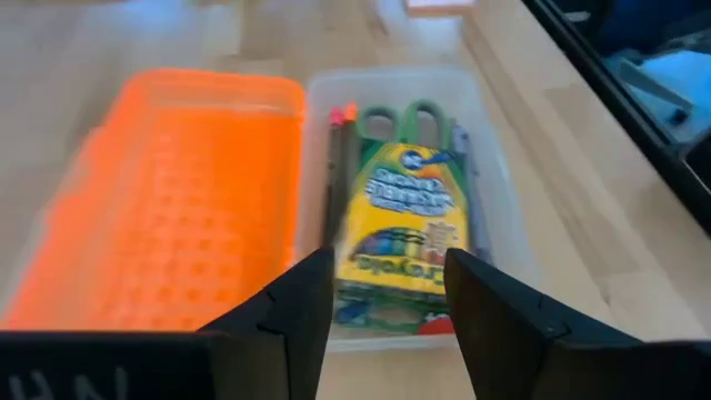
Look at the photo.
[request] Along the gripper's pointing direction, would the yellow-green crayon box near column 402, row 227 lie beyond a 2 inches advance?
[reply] yes
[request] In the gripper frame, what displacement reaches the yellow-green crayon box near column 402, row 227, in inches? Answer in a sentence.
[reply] Shift 0.6 inches to the right, 1.1 inches down and 3.7 inches forward.
